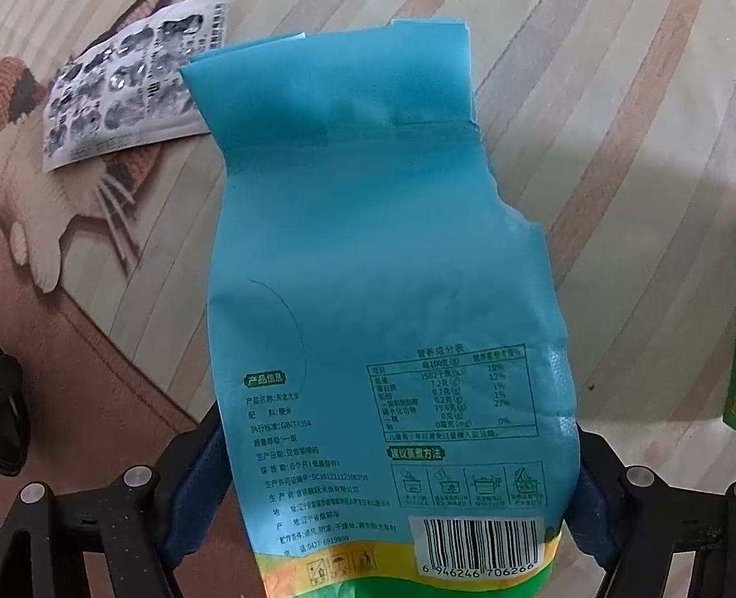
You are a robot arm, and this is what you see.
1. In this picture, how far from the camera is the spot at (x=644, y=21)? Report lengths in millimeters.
122 mm.
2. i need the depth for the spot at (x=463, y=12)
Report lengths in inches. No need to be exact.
5 in.
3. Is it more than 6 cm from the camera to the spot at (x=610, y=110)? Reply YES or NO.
YES.
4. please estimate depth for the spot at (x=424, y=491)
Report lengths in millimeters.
77 mm.
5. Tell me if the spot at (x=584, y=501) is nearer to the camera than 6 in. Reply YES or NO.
YES.
